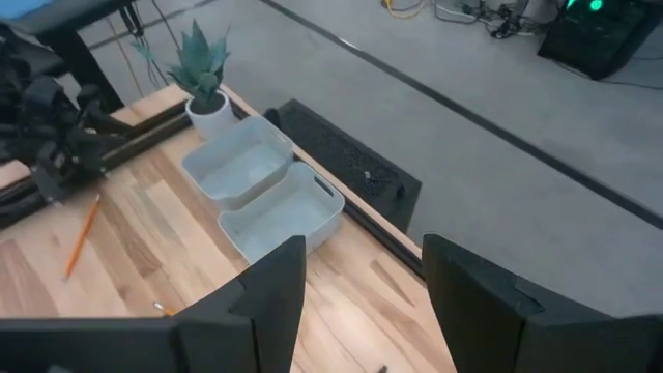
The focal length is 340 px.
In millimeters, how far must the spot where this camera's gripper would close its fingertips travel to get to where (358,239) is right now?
533

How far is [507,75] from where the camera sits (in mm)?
2301

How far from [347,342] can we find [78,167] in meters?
0.653

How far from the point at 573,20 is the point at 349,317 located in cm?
262.6

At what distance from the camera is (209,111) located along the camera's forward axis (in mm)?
754

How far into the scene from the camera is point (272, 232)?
0.646 metres

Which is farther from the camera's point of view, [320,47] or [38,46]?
[320,47]

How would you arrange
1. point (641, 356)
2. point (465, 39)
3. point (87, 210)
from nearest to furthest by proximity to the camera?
1. point (641, 356)
2. point (87, 210)
3. point (465, 39)

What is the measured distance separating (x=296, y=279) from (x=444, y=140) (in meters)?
2.007

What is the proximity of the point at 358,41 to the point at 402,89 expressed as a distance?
0.652 m

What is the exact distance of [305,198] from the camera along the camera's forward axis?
0.692 m

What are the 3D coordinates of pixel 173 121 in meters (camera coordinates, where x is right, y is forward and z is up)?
(-0.382, 0.806, 0.160)

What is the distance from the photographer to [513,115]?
2.063 metres

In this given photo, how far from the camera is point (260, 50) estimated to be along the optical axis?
8.439 feet

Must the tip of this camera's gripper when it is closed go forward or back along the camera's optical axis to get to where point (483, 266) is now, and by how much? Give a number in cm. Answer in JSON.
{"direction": "back", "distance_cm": 3.0}

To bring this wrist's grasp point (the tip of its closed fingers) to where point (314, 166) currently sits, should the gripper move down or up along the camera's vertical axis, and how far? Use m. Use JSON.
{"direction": "up", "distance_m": 0.065}

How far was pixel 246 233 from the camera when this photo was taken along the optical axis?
2.118 ft

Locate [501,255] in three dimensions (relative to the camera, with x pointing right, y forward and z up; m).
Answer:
(0.774, 1.525, -0.307)

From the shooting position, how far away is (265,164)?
0.741 metres

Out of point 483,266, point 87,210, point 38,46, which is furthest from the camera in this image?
point 38,46

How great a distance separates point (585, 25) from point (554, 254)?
63.97 inches

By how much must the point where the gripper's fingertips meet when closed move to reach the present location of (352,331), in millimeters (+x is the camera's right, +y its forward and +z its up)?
(23, 432, -212)

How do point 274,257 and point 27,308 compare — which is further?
point 27,308

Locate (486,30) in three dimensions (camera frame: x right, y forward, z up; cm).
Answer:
(122.0, 263.9, 124.6)

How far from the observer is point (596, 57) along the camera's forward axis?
2.178 meters

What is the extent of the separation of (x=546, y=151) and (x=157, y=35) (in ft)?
9.547

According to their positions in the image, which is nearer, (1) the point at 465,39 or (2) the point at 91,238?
(2) the point at 91,238
